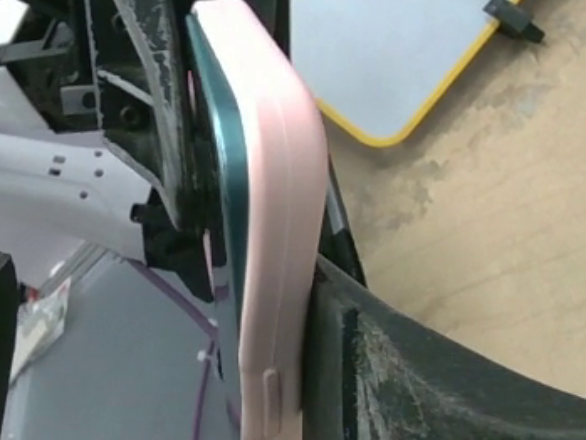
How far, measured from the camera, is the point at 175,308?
705mm

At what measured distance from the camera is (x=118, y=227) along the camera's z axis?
466 mm

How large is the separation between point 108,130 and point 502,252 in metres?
0.285

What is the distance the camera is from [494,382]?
0.088m

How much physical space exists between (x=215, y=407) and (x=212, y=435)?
0.077 ft

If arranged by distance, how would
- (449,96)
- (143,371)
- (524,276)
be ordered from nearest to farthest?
1. (524,276)
2. (449,96)
3. (143,371)

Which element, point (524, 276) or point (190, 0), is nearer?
point (190, 0)

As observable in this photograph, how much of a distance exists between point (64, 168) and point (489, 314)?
274 millimetres

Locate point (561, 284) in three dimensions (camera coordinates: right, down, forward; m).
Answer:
(0.136, 0.033, 0.409)

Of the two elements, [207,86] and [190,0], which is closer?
[207,86]

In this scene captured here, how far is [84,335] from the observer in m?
0.845

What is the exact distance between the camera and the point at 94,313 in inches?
33.61

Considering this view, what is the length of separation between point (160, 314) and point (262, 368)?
609 mm

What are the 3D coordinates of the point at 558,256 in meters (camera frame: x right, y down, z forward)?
(0.138, 0.019, 0.419)

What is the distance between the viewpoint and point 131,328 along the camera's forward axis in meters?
0.757

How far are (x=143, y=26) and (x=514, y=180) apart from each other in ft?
1.082

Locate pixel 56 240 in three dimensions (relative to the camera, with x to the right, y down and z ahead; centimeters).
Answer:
(-33.0, 3.0, 98.3)

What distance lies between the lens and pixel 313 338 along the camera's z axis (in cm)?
12.7

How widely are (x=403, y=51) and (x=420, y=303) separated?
178mm

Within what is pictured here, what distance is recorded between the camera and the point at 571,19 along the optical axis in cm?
49.7

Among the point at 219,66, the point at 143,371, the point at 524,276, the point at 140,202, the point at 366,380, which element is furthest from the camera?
the point at 143,371

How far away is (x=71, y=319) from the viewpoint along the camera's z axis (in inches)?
35.45
